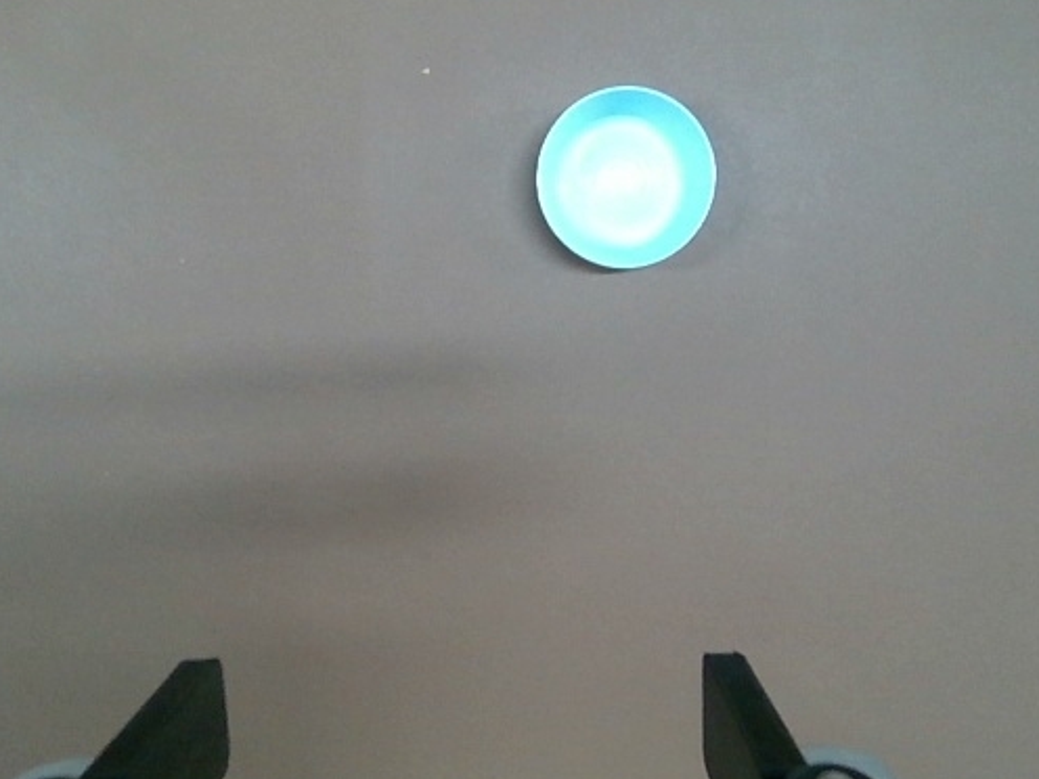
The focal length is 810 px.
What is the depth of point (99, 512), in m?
0.632
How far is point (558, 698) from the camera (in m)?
0.647
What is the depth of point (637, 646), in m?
0.639
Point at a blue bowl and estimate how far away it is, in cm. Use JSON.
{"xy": [627, 170], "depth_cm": 58.0}
